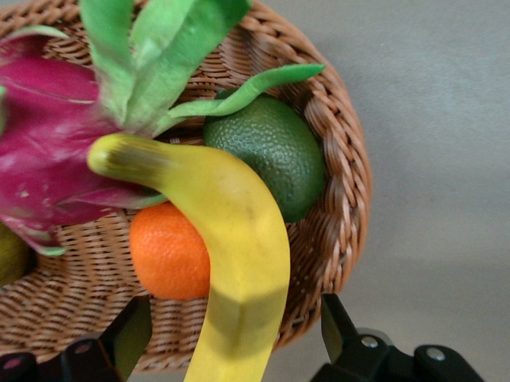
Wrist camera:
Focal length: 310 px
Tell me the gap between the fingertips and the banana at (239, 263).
45 mm
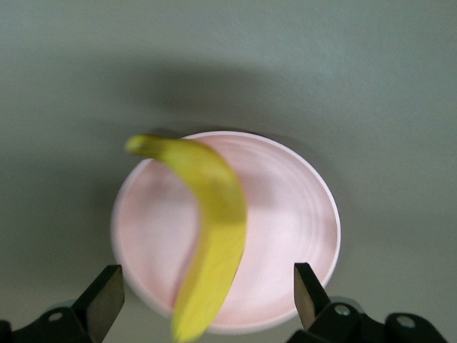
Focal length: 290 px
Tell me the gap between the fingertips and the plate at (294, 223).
124 mm
